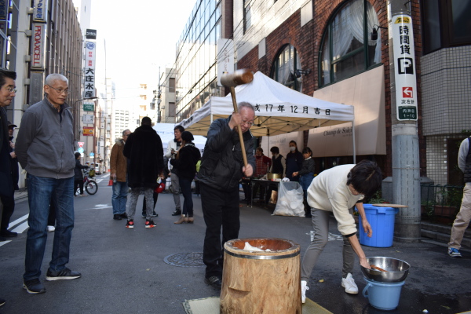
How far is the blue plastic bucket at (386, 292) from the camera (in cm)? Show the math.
Edges: (362, 293), (400, 293)
True size ≈ 34.0 cm
Size in the image = 400 - 362 = 38 px
Focal length ≈ 360 px
Distance = focal length * true size / size in the image = 360 * 34.0 / 38 = 322.1 cm
